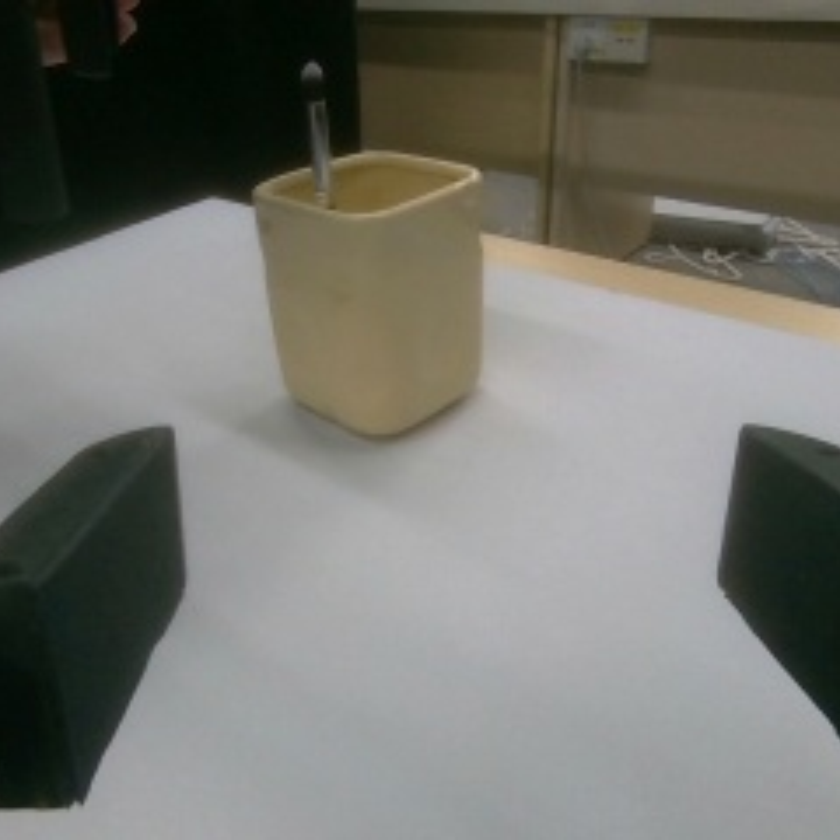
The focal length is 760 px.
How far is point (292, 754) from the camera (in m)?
0.226
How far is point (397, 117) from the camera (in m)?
1.938
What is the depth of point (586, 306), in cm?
46.4
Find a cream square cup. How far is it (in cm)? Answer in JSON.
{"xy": [372, 257], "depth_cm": 30.2}
